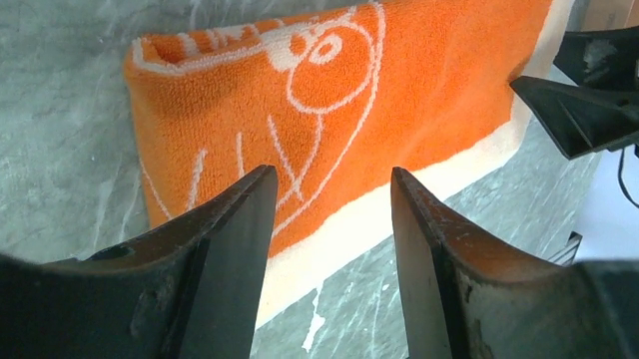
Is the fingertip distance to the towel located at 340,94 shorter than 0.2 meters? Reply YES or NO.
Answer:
YES
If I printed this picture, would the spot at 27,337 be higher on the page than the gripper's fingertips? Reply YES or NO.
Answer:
NO
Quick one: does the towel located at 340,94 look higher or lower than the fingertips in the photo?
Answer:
higher
